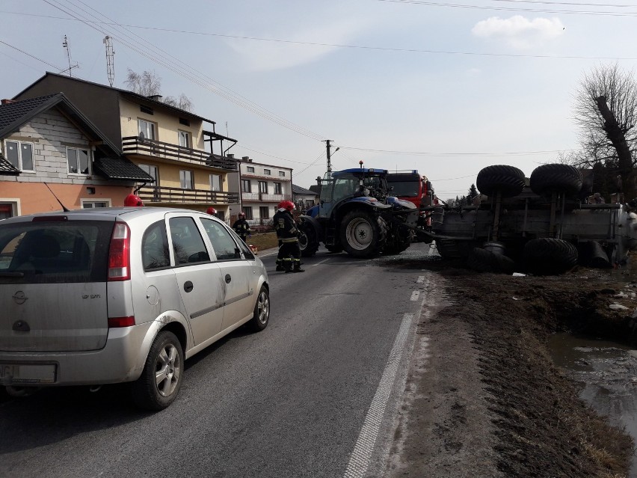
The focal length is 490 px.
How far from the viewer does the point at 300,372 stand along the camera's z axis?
15.8 feet

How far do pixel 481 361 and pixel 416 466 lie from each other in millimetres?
2240

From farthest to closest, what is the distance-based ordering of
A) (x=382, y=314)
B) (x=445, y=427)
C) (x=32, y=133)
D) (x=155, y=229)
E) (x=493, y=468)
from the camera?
(x=32, y=133) > (x=382, y=314) > (x=155, y=229) > (x=445, y=427) > (x=493, y=468)

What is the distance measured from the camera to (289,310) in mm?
7875

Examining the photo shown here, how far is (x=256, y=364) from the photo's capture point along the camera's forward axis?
508cm

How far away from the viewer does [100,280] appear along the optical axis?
356 centimetres

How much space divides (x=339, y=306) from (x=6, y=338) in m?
5.19

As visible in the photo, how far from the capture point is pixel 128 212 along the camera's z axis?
4.13 m

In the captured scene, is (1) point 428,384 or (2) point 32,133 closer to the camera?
(1) point 428,384

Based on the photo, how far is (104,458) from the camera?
126 inches

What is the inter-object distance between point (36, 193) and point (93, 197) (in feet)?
10.1

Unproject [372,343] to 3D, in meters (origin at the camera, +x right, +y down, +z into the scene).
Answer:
(0.64, 1.23, 5.76)

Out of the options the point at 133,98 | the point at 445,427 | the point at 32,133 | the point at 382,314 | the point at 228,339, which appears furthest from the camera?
the point at 133,98

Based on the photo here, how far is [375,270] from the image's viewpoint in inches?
490

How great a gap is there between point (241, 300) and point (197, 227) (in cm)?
104

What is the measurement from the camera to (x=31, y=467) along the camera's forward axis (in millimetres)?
3094

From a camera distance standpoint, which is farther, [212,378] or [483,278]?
[483,278]

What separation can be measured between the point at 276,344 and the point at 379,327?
151 centimetres

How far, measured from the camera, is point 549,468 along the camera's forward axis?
293 cm

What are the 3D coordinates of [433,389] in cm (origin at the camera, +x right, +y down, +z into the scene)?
(100, 131, 426)

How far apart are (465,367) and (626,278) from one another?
798 centimetres

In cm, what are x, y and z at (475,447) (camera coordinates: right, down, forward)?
(102, 136, 320)

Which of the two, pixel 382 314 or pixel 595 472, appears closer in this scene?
pixel 595 472
